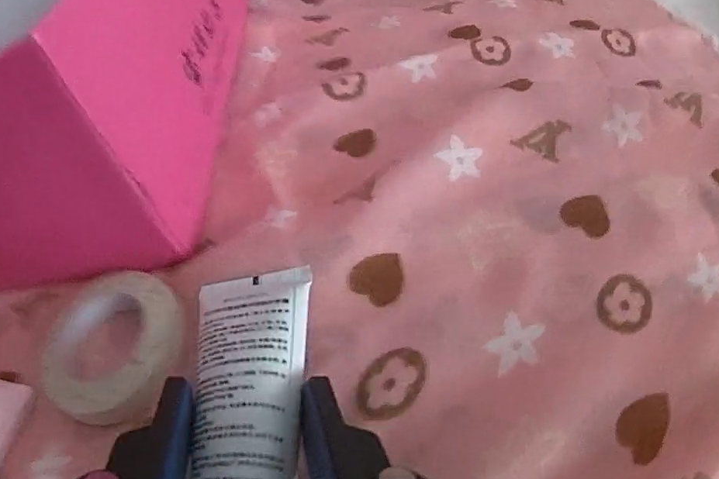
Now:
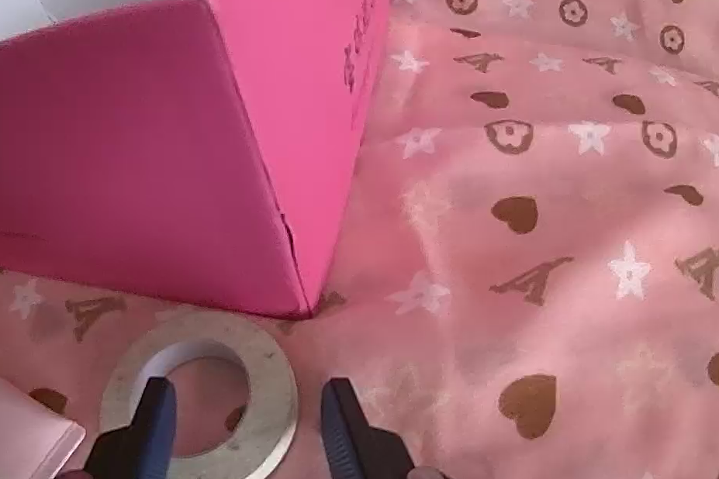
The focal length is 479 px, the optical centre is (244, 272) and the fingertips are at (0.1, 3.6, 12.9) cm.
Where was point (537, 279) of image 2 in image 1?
[369, 183]
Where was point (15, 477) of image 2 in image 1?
out of view
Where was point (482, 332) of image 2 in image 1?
[318, 232]
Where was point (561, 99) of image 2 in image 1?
[398, 46]
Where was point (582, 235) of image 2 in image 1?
[410, 141]
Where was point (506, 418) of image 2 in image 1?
[358, 295]
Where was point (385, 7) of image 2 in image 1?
[240, 15]
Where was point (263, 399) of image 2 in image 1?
[153, 323]
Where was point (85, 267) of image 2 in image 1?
[17, 270]
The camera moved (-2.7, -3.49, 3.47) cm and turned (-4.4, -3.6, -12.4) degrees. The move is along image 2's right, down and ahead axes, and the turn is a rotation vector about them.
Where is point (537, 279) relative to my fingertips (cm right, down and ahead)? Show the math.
In image 1: (369, 183)
Lens distortion: too large to triangulate
Estimated depth ≈ 12.6 cm
Right of the camera ≈ 8.9 cm
Down from the camera ≈ 0.2 cm
Offset = (right, down, depth) − fingertips = (8.9, 0.2, 12.6) − (0.1, 3.6, 12.9) = (8.8, -3.4, -0.3) cm
Between the fingers? no
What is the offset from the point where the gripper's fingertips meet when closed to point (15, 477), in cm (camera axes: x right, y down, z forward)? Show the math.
In image 1: out of view, so can't triangulate
Estimated depth ≈ 12.6 cm
Right of the camera ≈ -7.1 cm
Down from the camera ≈ 6.4 cm
Offset = (right, down, depth) − fingertips = (-7.1, 6.4, 12.6) − (0.1, 3.6, 12.9) = (-7.2, 2.8, -0.3) cm
Between the fingers? no
